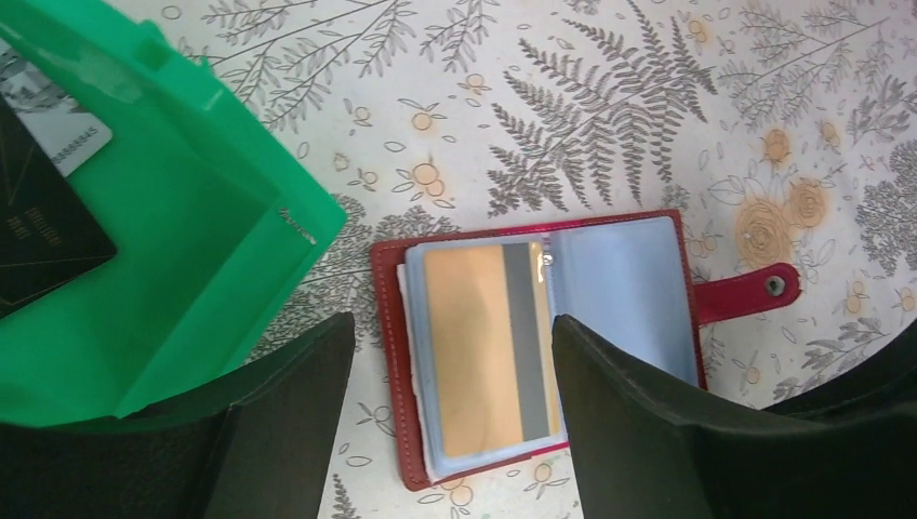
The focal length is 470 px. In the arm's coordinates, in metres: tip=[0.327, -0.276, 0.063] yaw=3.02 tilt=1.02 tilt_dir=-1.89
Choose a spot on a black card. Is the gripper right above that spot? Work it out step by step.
Black card: pixel (43, 227)
Spot straight below the gripper: (424, 322)
Offset right in the picture ~ -0.135 m
Offset up in the picture ~ 0.033 m
Picture right, in the arm's axes = (cos(yaw), sin(yaw)) = (cos(3.02), sin(3.02)) = (-0.993, 0.121)
Picture up, in the arm's axes = (-sin(yaw), cos(yaw)) = (-0.121, -0.993)
Move = offset right * picture right + offset up * picture up = -0.135 * (-0.993, 0.121) + 0.033 * (-0.121, -0.993) = (0.130, -0.049) m
Target = tip + move = (0.327, -0.276) + (0.130, -0.049) = (0.457, -0.325) m
Distance to move = sqrt(0.130**2 + (-0.049)**2) = 0.139 m
Lined up (within 0.02 m)? 0.139 >= 0.02, so no
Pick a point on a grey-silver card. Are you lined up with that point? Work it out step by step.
Grey-silver card: pixel (67, 135)
Spot straight below the gripper: (424, 322)
Offset right in the picture ~ -0.131 m
Offset up in the picture ~ 0.067 m
Picture right, in the arm's axes = (cos(yaw), sin(yaw)) = (cos(3.02), sin(3.02)) = (-0.993, 0.121)
Picture up, in the arm's axes = (-sin(yaw), cos(yaw)) = (-0.121, -0.993)
Move = offset right * picture right + offset up * picture up = -0.131 * (-0.993, 0.121) + 0.067 * (-0.121, -0.993) = (0.122, -0.082) m
Target = tip + move = (0.327, -0.276) + (0.122, -0.082) = (0.449, -0.358) m
Distance to move = sqrt(0.122**2 + (-0.082)**2) = 0.147 m
Lined up (within 0.02 m)? 0.147 >= 0.02, so no
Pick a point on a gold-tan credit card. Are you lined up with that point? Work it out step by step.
Gold-tan credit card: pixel (476, 346)
Spot straight below the gripper: (424, 322)
Offset right in the picture ~ 0.022 m
Offset up in the picture ~ -0.010 m
Picture right, in the arm's axes = (cos(yaw), sin(yaw)) = (cos(3.02), sin(3.02)) = (-0.993, 0.121)
Picture up, in the arm's axes = (-sin(yaw), cos(yaw)) = (-0.121, -0.993)
Move = offset right * picture right + offset up * picture up = 0.022 * (-0.993, 0.121) + (-0.010) * (-0.121, -0.993) = (-0.021, 0.013) m
Target = tip + move = (0.327, -0.276) + (-0.021, 0.013) = (0.306, -0.263) m
Distance to move = sqrt((-0.021)**2 + 0.013**2) = 0.025 m
Lined up (within 0.02 m)? 0.025 >= 0.02, so no
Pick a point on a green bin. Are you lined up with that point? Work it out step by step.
Green bin: pixel (206, 260)
Spot straight below the gripper: (424, 322)
Offset right in the picture ~ -0.084 m
Offset up in the picture ~ 0.024 m
Picture right, in the arm's axes = (cos(yaw), sin(yaw)) = (cos(3.02), sin(3.02)) = (-0.993, 0.121)
Picture up, in the arm's axes = (-sin(yaw), cos(yaw)) = (-0.121, -0.993)
Move = offset right * picture right + offset up * picture up = -0.084 * (-0.993, 0.121) + 0.024 * (-0.121, -0.993) = (0.081, -0.034) m
Target = tip + move = (0.327, -0.276) + (0.081, -0.034) = (0.408, -0.310) m
Distance to move = sqrt(0.081**2 + (-0.034)**2) = 0.088 m
Lined up (within 0.02 m)? 0.088 >= 0.02, so no
